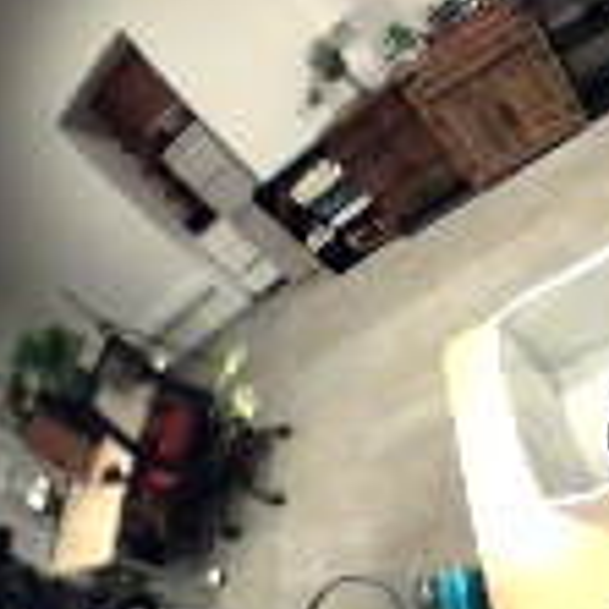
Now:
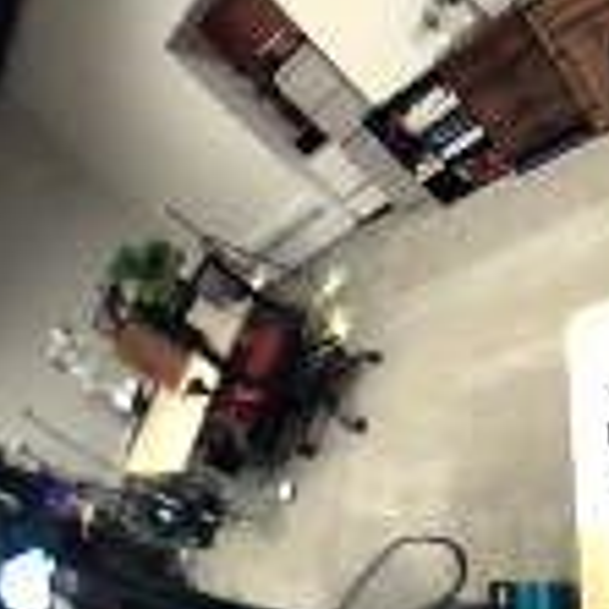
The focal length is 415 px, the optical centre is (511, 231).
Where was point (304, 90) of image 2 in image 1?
[193, 168]
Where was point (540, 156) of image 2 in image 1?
[425, 218]
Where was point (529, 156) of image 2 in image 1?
[415, 219]
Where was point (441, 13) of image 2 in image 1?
[324, 89]
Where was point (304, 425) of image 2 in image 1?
[223, 507]
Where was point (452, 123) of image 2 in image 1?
[339, 193]
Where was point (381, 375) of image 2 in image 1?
[292, 447]
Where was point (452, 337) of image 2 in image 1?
[358, 401]
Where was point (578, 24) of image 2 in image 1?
[451, 94]
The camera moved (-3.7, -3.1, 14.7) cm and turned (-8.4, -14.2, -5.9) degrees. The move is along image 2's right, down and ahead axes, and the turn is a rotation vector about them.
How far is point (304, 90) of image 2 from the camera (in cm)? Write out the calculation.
Match in image 1: (193, 168)
Lens distortion: too large to triangulate
Depth ≈ 261.0 cm
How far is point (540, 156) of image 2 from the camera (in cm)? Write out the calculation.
Match in image 1: (425, 218)
Lens distortion: small
Corrected for the turn = (425, 218) rotated by (8.4, 14.2, 5.9) degrees = (533, 154)
Shift in x = 533 - 540 = -7 px, too small to triangulate
Depth ≈ 256.3 cm
